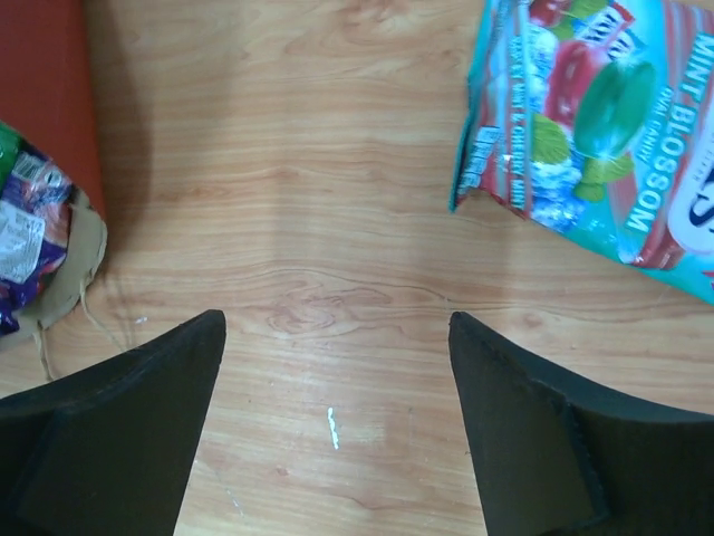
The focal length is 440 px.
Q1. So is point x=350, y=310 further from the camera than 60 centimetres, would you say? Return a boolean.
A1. False

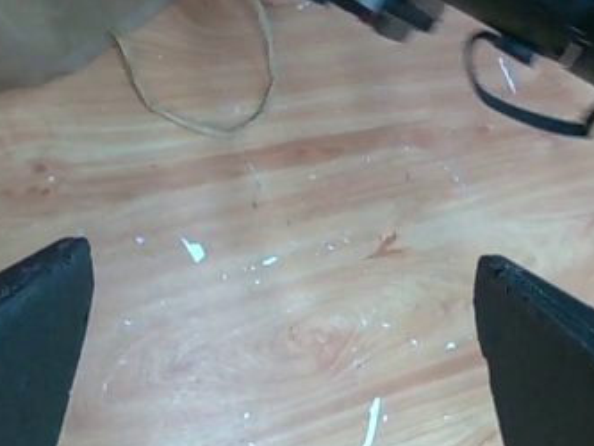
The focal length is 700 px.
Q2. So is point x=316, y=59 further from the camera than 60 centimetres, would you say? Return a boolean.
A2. False

